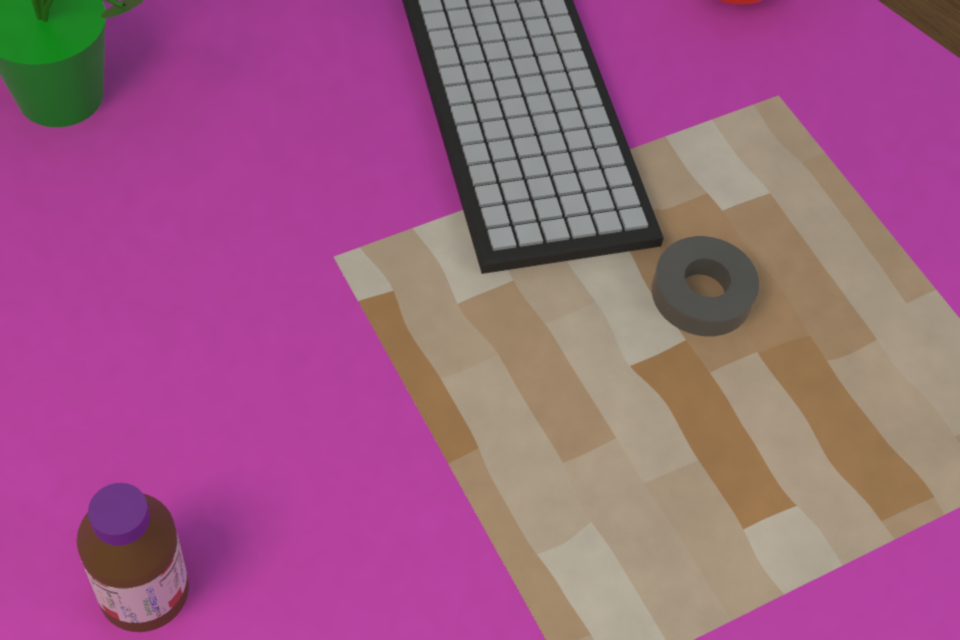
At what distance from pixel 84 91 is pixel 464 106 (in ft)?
0.882

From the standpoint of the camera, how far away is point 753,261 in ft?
3.226

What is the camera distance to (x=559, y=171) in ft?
3.258

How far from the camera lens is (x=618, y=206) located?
3.214ft

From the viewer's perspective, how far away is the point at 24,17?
953 mm

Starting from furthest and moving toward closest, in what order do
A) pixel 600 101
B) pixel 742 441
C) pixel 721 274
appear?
pixel 600 101
pixel 721 274
pixel 742 441

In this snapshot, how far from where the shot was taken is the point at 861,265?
98.8 centimetres

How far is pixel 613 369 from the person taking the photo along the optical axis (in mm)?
925

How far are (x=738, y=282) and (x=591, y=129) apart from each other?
16.2 cm

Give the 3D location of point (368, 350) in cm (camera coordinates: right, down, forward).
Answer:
(-7.3, 2.0, 91.9)

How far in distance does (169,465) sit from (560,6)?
0.474m

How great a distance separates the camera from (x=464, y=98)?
102.4 centimetres

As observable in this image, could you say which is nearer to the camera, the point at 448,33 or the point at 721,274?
the point at 721,274

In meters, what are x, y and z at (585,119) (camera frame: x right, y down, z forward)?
(0.077, -0.147, 1.025)

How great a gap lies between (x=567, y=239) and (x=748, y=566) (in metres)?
0.255

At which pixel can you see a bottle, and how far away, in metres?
(133, 558), 0.737 metres

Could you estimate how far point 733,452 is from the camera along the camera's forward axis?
0.897m
